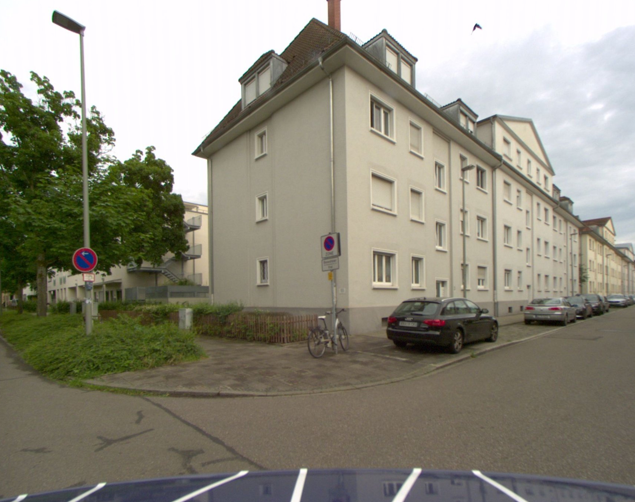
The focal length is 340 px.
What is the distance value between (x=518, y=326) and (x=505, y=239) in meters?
7.84

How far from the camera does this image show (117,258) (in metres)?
11.6

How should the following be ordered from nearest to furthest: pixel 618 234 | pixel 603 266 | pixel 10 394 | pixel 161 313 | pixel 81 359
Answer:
pixel 10 394 → pixel 81 359 → pixel 161 313 → pixel 603 266 → pixel 618 234

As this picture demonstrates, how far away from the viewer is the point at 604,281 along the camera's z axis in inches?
2313

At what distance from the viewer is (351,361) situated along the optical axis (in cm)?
823

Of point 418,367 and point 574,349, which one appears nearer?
point 418,367

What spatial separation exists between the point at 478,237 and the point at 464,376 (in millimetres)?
15982

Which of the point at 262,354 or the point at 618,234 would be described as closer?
the point at 262,354

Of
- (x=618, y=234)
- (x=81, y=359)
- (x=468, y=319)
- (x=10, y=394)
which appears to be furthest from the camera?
(x=618, y=234)

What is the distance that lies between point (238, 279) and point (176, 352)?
973 cm

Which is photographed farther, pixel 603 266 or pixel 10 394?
pixel 603 266

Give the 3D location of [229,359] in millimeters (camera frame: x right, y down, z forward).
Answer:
(-2319, 2840, 8405)

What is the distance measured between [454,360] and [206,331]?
29.1ft

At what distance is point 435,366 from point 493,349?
3353 millimetres

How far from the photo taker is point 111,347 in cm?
749

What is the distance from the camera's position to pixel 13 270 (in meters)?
27.2

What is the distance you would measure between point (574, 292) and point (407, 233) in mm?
37391

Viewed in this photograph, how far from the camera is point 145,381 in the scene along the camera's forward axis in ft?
21.1

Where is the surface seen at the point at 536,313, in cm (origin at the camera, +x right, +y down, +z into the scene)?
(1076, 312, 1679)

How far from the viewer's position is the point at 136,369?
22.5 ft

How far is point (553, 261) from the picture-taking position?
33.0 metres

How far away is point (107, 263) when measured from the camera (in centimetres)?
1124

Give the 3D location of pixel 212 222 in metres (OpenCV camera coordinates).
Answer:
(-6.13, -1.57, 19.67)
